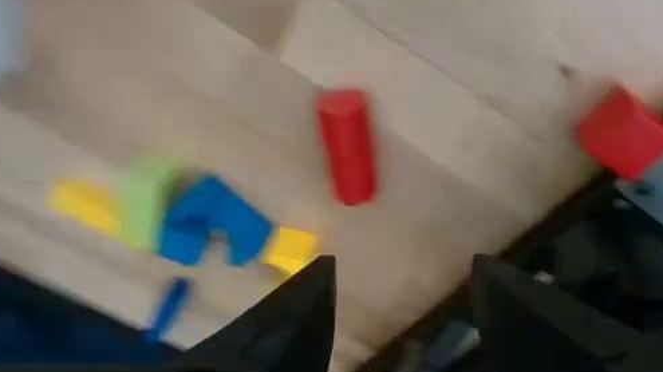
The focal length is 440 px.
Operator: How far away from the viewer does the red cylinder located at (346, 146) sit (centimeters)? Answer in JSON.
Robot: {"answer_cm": 23.7}
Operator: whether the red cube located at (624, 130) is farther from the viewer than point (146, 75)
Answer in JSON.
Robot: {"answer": false}
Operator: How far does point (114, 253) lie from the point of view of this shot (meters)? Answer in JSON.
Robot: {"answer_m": 0.379}
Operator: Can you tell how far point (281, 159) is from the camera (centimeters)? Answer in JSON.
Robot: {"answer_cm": 28.6}
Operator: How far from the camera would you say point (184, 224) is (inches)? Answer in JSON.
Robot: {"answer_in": 12.0}
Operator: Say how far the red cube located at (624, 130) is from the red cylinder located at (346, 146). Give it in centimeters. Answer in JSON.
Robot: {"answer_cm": 13.7}
